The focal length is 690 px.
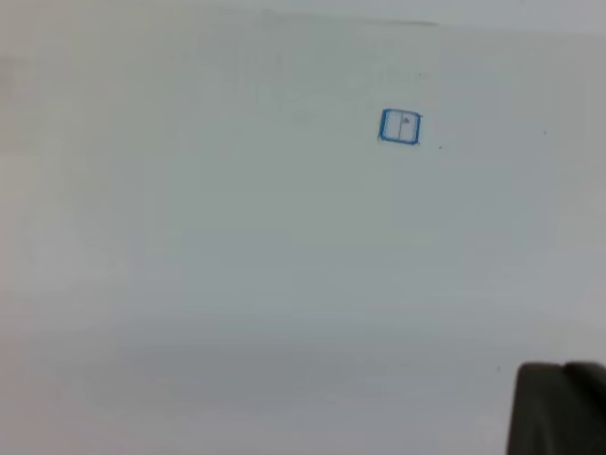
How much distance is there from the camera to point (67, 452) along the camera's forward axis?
0.844 ft

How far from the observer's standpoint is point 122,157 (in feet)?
1.287

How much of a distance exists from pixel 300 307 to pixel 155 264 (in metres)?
0.074

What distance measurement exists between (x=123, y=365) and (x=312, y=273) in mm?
103

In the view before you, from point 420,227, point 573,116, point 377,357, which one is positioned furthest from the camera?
point 573,116

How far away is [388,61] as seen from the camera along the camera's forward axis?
51.6 centimetres

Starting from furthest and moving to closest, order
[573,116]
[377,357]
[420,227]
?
[573,116] → [420,227] → [377,357]

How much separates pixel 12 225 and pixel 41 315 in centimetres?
6.3

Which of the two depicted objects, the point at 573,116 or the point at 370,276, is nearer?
the point at 370,276

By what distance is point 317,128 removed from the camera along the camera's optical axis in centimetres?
44.0

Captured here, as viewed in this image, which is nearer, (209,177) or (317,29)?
(209,177)

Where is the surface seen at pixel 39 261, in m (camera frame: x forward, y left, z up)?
(0.326, 0.124, -0.016)

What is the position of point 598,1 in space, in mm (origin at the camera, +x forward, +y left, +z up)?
(556, -230, 176)

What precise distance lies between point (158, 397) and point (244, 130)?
0.649 ft

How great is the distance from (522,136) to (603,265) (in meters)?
0.116

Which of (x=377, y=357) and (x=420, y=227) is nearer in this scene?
(x=377, y=357)

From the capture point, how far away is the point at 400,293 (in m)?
0.342

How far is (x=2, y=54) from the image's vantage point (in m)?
0.461

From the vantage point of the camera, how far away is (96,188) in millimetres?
369

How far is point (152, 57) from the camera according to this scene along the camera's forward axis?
479 mm

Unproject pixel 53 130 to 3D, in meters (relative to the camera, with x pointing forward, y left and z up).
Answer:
(0.404, 0.146, 0.057)

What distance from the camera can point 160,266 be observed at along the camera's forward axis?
1.094 ft

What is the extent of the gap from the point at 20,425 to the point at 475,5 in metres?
0.456
